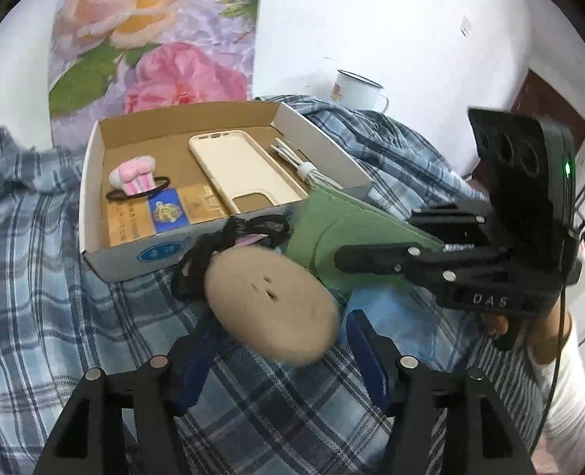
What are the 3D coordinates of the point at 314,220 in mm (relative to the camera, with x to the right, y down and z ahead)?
(13, -11, 150)

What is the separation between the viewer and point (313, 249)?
0.516 ft

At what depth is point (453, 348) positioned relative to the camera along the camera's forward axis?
0.164 metres

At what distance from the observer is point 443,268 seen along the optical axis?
11.2cm

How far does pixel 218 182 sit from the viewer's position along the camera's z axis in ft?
0.687

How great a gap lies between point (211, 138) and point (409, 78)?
792mm

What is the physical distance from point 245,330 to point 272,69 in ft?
1.660

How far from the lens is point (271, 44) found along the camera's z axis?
0.371 meters

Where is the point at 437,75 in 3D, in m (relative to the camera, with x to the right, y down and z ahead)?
(0.612, -0.691, 0.717)

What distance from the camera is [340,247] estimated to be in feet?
0.501

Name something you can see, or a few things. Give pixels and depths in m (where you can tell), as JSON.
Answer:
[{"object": "white enamel mug", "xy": [359, 88], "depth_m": 0.417}, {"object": "round tan powder puff", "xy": [273, 300], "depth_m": 0.109}, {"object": "plaid blanket", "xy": [48, 300]}, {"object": "cardboard box", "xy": [139, 261], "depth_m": 0.129}]

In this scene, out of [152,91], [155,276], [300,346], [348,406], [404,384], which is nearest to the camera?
[404,384]

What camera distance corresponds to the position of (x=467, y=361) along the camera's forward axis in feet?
0.500

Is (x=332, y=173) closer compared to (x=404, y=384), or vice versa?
(x=404, y=384)

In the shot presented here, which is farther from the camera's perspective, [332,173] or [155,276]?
[332,173]

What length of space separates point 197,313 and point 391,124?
487 millimetres

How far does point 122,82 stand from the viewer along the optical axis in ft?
0.673

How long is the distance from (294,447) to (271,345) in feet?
0.236
